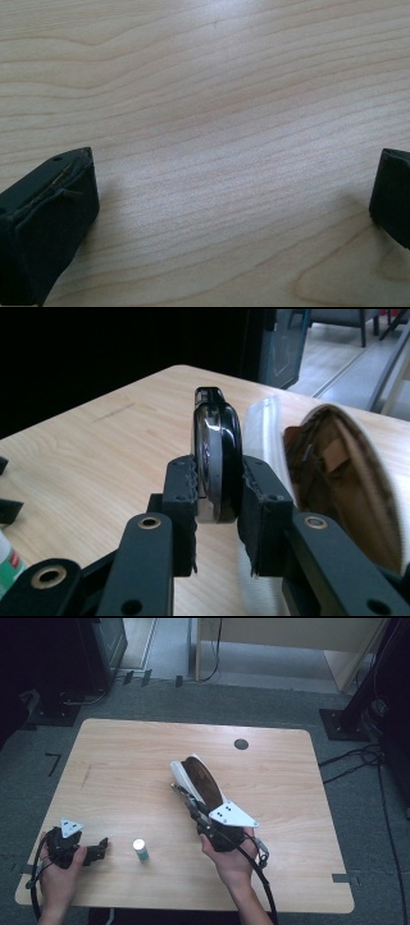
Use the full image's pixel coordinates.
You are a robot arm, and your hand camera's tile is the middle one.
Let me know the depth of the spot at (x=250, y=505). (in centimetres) Approximately 8.3 centimetres.
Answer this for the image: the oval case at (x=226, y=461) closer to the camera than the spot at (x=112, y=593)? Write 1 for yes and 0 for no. 0
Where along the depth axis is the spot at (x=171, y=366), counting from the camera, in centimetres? Approximately 149.9 centimetres.
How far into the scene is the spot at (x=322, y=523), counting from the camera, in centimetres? Approximately 7.3 centimetres.
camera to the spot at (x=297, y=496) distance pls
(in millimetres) Approximately 291 millimetres.
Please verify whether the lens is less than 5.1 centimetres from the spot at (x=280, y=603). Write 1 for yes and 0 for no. 0
